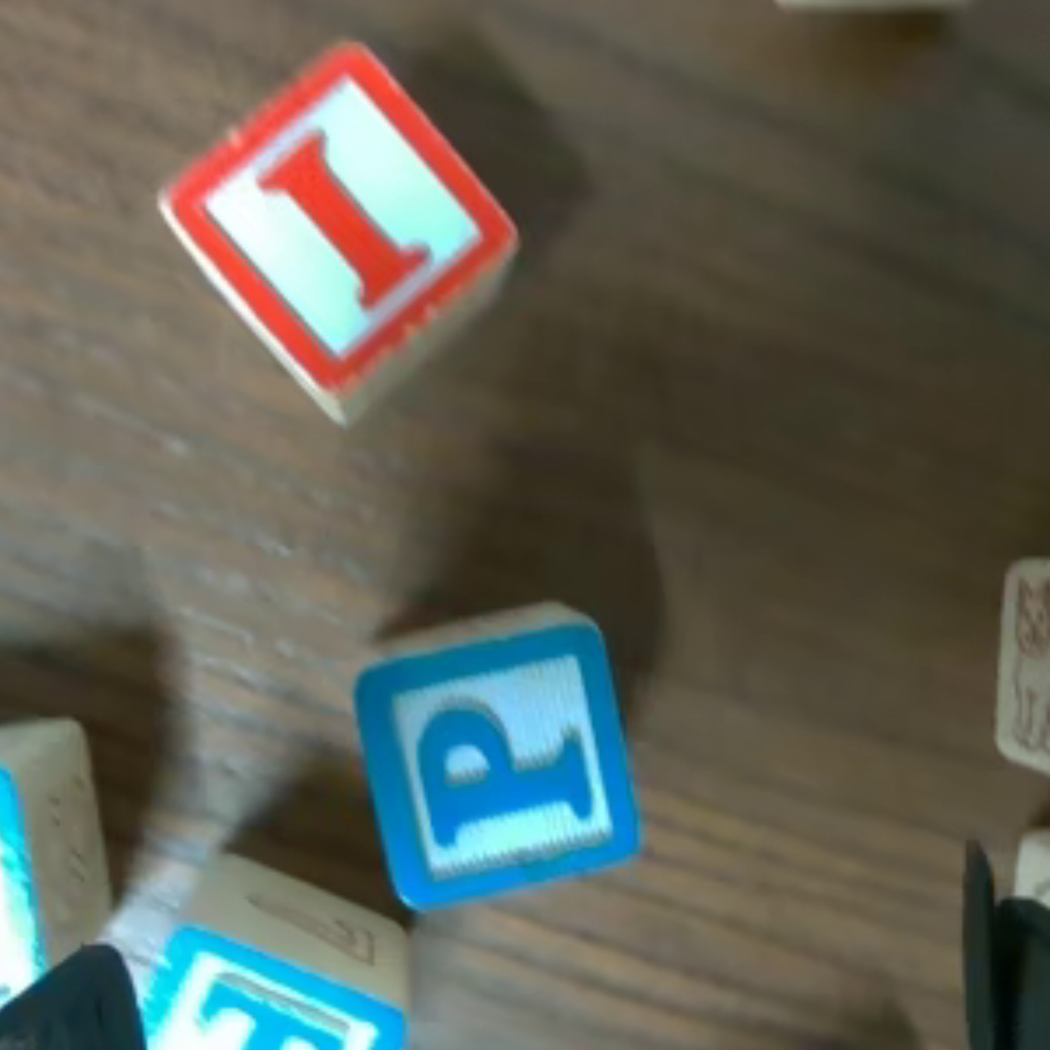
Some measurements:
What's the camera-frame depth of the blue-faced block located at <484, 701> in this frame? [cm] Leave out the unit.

13.2

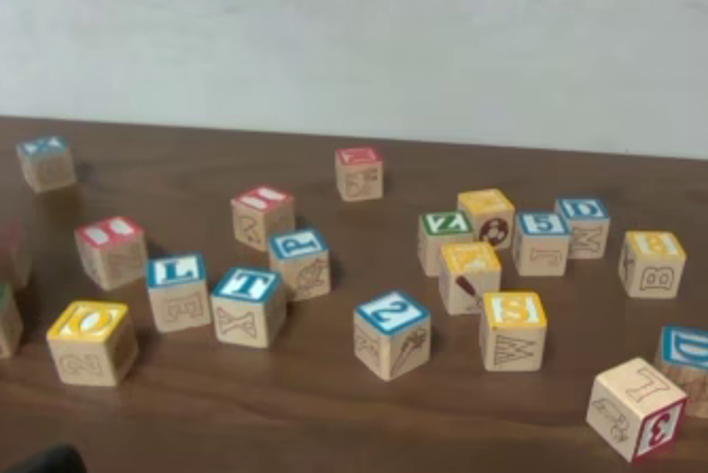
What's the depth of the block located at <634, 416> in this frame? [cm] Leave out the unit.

29.4

